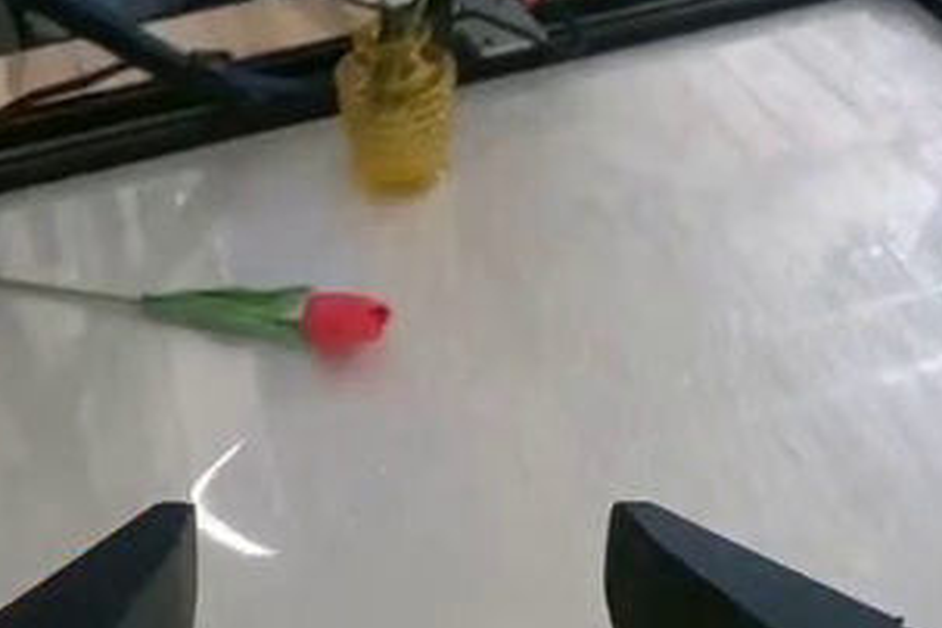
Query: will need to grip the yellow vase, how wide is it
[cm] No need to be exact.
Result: 7
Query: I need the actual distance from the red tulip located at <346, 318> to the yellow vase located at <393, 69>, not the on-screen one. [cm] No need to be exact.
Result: 17
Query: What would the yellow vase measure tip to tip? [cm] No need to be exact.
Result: 10
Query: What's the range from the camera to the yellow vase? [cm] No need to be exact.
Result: 61
